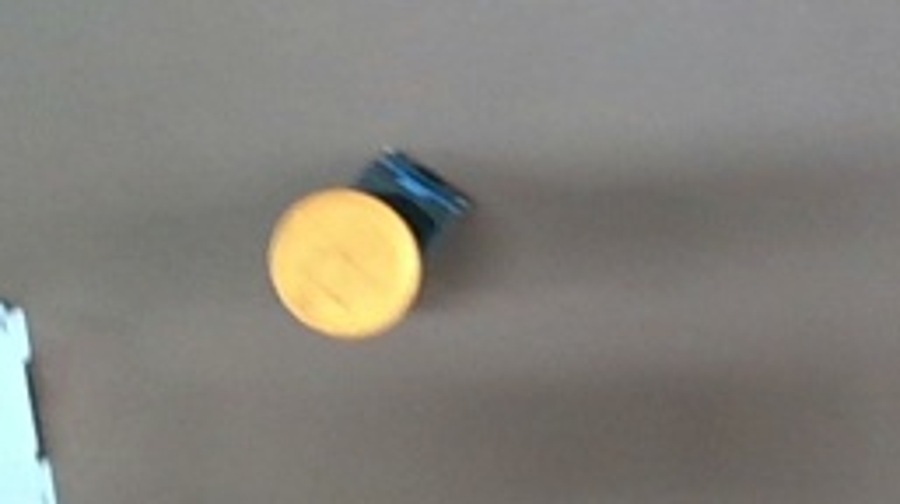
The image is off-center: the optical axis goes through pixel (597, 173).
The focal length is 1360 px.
What is the 3D position of the yellow button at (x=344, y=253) relative to the camera, given as x, y, z in centimetres with axes x right, y down, z forward?
=> (-6.6, 2.1, 35.5)
